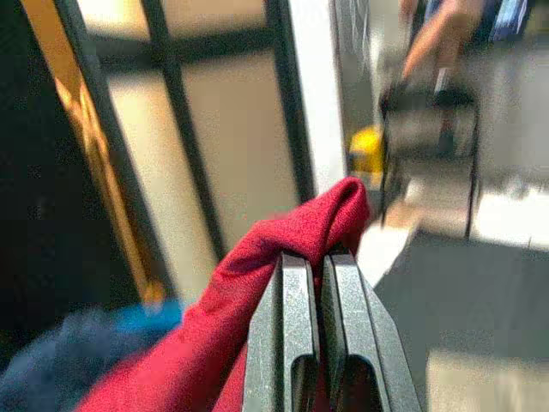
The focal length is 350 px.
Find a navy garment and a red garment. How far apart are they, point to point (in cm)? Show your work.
Navy garment: pixel (48, 377), depth ≈ 28.4 cm
Red garment: pixel (182, 375), depth ≈ 10.5 cm
Offset in the image plane ≈ 18.4 cm
Depth offset = 28.4 - 10.5 = 17.9 cm
Straight-line distance = √(offset in the image plane² + depth offset²) = √(18.4² + 17.9²) = 25.7 cm
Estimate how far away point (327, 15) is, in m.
1.044
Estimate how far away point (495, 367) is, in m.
0.892
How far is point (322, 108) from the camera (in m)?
1.083
